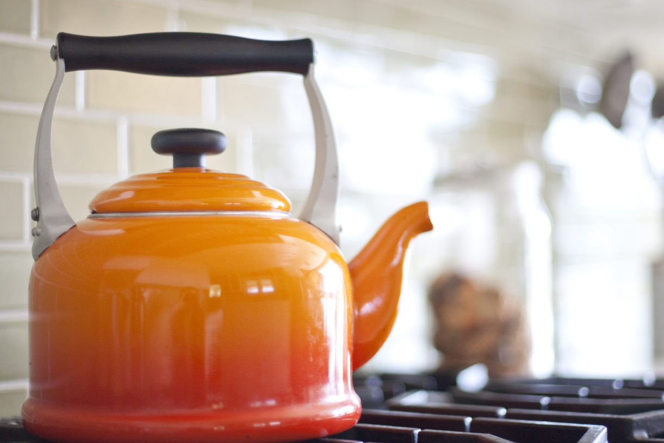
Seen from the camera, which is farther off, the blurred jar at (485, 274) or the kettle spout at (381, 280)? blurred jar
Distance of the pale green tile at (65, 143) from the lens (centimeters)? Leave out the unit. 98
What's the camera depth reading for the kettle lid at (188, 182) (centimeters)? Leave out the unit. 78
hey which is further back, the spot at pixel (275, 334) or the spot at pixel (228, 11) spot at pixel (228, 11)
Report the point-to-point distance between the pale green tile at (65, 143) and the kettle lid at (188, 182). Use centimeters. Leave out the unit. 23
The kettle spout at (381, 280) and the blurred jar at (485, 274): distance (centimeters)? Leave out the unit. 48
